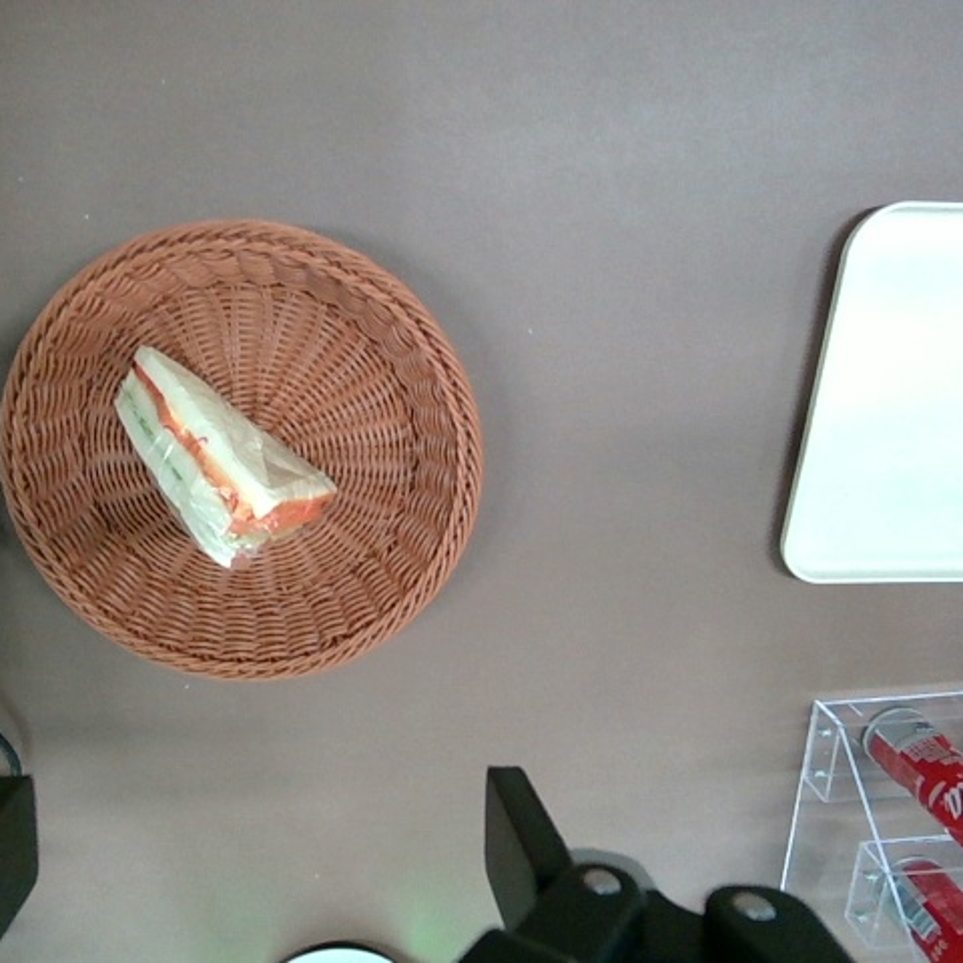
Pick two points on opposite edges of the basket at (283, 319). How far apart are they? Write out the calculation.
Physical span ≈ 28.4 cm
Edges: (240, 221), (240, 677)
Apparent span = 677 − 221 = 456 px
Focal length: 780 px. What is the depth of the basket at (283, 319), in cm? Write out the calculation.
Distance from the camera = focal length × physical span / apparent span = 780 × 28.4 / 456 = 48.6 cm
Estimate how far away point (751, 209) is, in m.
0.494
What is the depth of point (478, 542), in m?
0.552
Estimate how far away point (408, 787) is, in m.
0.611
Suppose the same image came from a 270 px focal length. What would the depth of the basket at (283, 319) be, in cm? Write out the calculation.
Distance from the camera = focal length × physical span / apparent span = 270 × 28.4 / 456 = 16.8 cm
